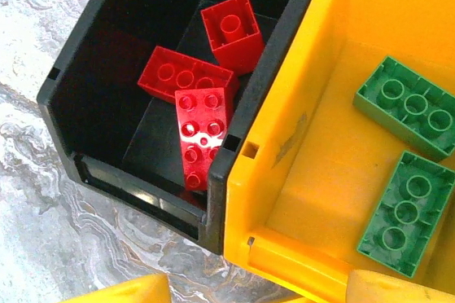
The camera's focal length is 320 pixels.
With the gripper at the image centre, which of its sides is less likely to bump the yellow bin at pixel (335, 176), right or left?
Left.
Suppose a toy car drives from the black bin at pixel (92, 45) straight to the photo's left side. Does it have to cross the middle of the photo?
No.
